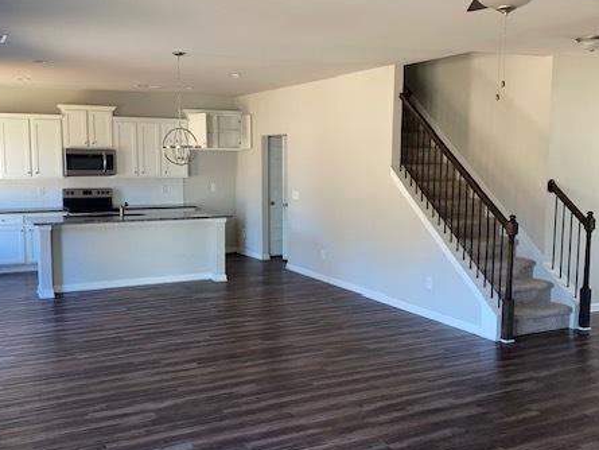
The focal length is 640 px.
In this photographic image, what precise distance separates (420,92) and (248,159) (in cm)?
343

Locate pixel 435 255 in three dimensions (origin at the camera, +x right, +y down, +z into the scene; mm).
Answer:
(1396, 313, 6587)

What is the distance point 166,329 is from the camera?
6.09m

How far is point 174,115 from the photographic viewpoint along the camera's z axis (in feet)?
34.0

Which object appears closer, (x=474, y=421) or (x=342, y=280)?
(x=474, y=421)

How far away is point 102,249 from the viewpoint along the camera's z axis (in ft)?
26.1

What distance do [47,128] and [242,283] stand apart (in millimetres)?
3711

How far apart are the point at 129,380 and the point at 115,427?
84 cm

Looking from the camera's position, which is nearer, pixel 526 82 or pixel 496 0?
pixel 496 0

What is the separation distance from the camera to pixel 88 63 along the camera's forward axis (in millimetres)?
6823

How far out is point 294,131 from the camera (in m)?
9.17

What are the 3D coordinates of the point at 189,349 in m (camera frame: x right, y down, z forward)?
(-0.96, 1.08, 5.45)

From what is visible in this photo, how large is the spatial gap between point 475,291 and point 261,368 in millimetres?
2343

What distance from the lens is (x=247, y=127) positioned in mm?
10397

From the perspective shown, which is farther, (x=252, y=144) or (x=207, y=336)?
(x=252, y=144)

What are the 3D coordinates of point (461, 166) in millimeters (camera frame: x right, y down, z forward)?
(1628, -589, 6500)

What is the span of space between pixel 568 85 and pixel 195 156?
5993 mm

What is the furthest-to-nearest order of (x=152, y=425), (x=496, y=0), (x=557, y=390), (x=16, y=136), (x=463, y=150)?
(x=16, y=136)
(x=463, y=150)
(x=557, y=390)
(x=152, y=425)
(x=496, y=0)

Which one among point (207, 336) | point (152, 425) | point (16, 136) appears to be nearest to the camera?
point (152, 425)

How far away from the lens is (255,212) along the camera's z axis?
10374 millimetres

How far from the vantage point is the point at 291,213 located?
938 cm

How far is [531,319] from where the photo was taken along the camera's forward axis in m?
6.13

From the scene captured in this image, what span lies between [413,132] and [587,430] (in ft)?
15.1
